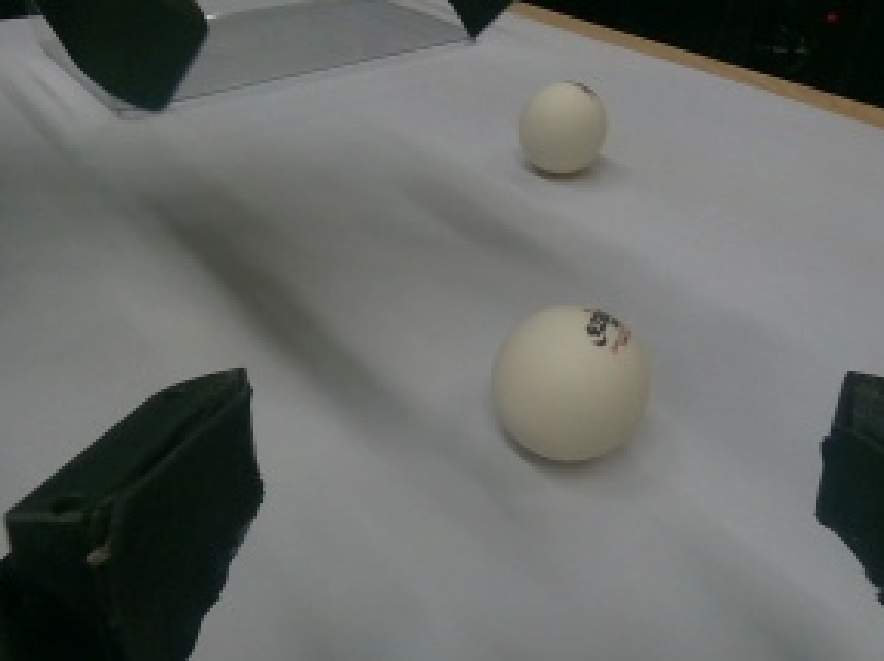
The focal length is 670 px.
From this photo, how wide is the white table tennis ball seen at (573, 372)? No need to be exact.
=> 0.04 meters
